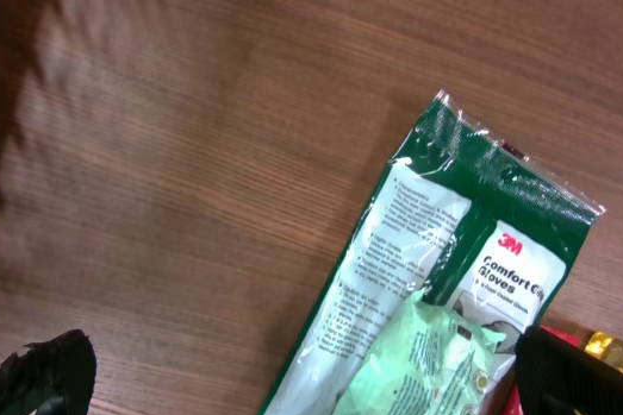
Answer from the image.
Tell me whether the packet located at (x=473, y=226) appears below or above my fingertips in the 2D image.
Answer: Above.
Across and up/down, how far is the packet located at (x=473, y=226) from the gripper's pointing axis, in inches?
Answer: 3.7 inches to the right, 1.4 inches down.
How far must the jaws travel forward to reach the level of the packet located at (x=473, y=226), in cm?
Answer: About 13.2 centimeters.
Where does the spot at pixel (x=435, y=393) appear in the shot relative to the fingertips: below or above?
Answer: Below.
